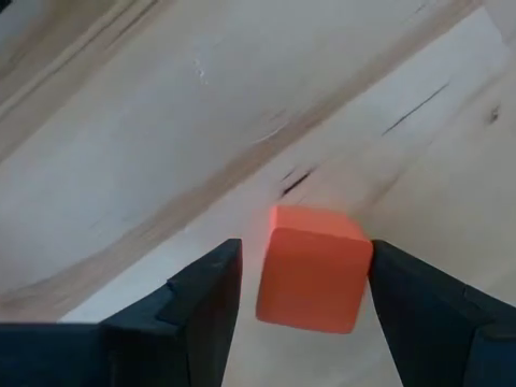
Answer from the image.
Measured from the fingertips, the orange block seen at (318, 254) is 0.012 metres away.
